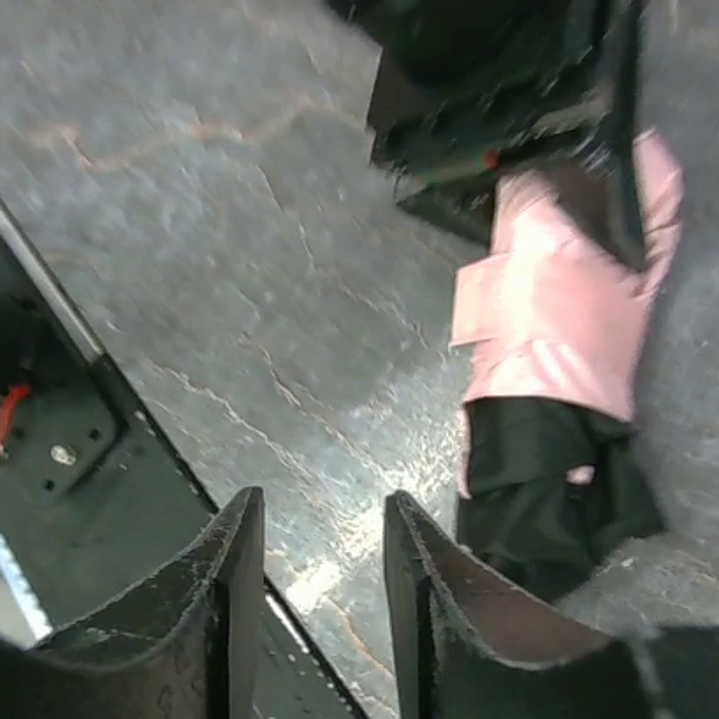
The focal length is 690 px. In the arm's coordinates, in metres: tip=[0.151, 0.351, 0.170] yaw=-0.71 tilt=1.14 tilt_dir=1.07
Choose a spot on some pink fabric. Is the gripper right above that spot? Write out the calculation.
Pink fabric: at (552, 315)
Where the gripper would land: (477, 536)
Gap right in the picture: about 0.042 m
Gap up in the picture: about 0.068 m
Picture right, in the arm's axes = (cos(yaw), sin(yaw)) = (cos(-0.71), sin(-0.71)) = (0.758, -0.652)
Picture up, in the arm's axes = (-sin(yaw), cos(yaw)) = (0.652, 0.758)
Move = gap right * picture right + gap up * picture up = 0.042 * (0.758, -0.652) + 0.068 * (0.652, 0.758) = (0.076, 0.024) m
Goal = tip + move = (0.151, 0.351) + (0.076, 0.024) = (0.227, 0.375) m
Distance to move = sqrt(0.076^2 + 0.024^2) = 0.080 m
Lined up (within 0.02 m)? 0.080 >= 0.02, so no
